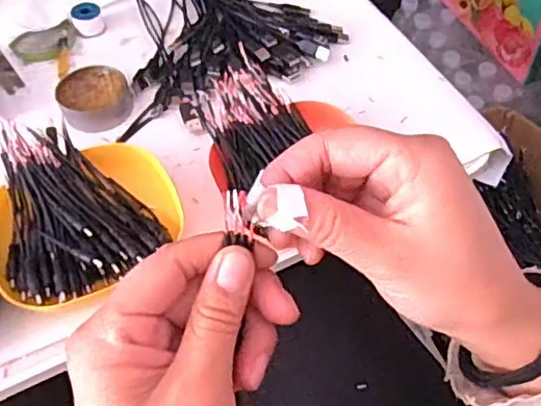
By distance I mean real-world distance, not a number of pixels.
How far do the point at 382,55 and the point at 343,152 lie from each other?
412 mm

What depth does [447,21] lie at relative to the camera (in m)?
1.079

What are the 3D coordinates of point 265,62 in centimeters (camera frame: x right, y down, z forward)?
(-0.2, -14.3, 60.4)

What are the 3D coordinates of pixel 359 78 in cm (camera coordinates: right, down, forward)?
(9.4, -12.9, 60.3)

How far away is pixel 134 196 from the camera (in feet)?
1.688

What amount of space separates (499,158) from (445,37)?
57.0cm

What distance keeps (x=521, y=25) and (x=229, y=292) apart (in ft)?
2.801

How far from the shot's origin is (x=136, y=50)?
648 mm

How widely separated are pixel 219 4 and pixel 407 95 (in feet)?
0.773

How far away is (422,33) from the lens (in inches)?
42.49

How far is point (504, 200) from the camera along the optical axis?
75.9cm

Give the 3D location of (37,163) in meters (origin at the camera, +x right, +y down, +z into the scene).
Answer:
(-0.180, -0.032, 0.500)

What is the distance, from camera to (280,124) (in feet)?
1.702

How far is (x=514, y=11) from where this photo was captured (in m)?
0.911

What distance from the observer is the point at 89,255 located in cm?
45.9

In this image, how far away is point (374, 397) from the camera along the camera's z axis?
0.471m
